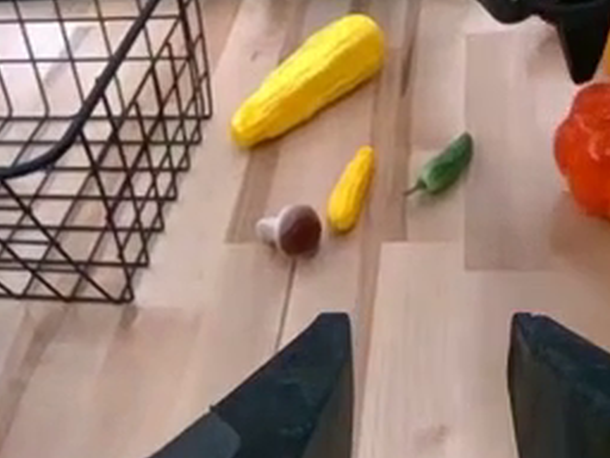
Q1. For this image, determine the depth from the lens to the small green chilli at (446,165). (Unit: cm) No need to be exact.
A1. approximately 43 cm

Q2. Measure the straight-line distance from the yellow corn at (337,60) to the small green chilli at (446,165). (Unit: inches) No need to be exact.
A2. approximately 4 in

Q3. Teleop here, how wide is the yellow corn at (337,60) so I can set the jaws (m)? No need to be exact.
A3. approximately 0.04 m

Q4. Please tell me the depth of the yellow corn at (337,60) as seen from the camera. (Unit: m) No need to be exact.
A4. approximately 0.49 m

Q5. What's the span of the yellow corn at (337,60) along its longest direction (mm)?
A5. approximately 116 mm

